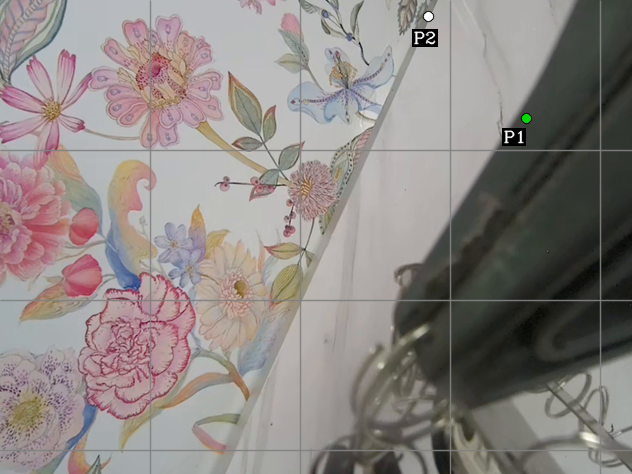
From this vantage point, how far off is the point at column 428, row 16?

Roughly 787 millimeters.

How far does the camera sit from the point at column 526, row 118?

Close to 48 millimeters.

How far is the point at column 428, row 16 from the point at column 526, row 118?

Just about 848 millimeters.

